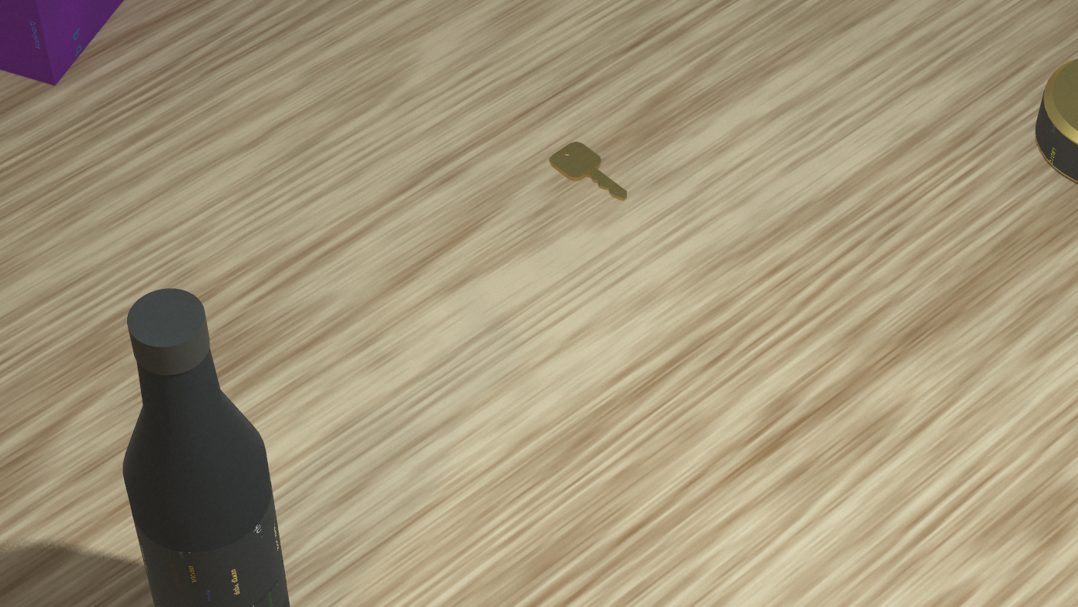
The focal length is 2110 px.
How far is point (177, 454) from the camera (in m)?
0.849
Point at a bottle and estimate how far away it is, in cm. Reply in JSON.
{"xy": [197, 470], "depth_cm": 85.3}
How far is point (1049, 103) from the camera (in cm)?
118.1
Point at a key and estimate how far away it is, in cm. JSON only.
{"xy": [584, 167], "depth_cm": 118.9}
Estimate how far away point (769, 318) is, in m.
1.120
